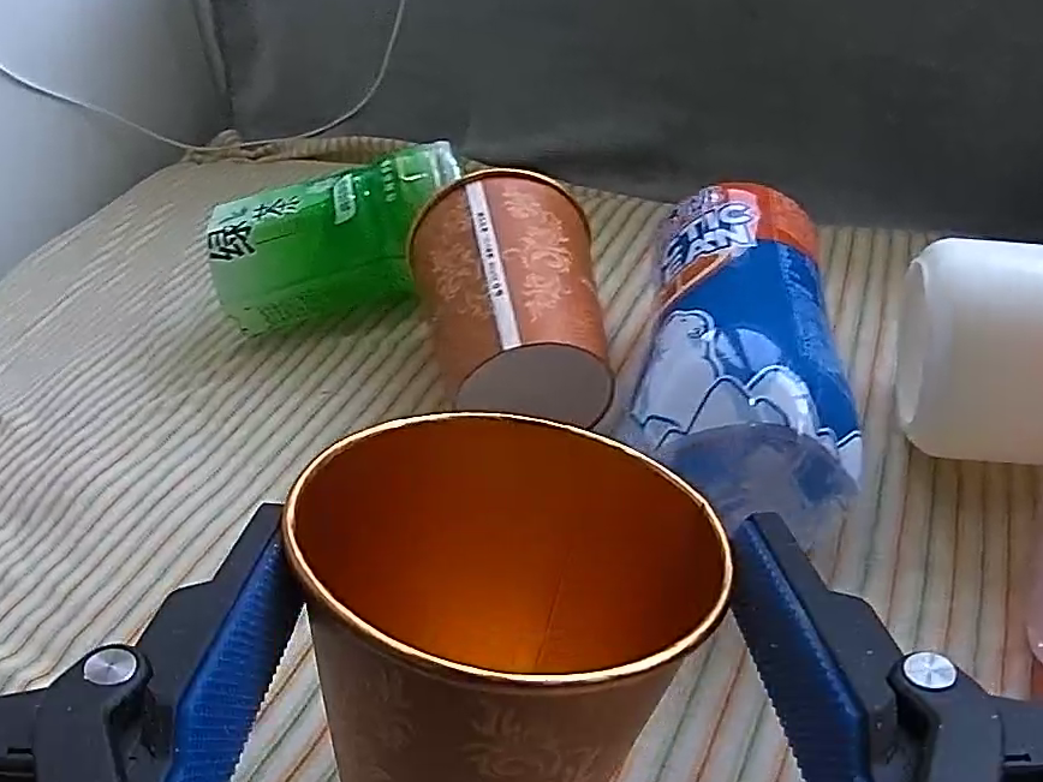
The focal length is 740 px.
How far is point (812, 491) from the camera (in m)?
0.180
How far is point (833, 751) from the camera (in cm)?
6.9
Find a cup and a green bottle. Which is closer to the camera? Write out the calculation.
Cup: at (496, 251), depth ≈ 25.5 cm
Green bottle: at (323, 245), depth ≈ 31.8 cm
Depths: 25.5 < 31.8
Closer: cup
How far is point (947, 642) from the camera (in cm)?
17.1
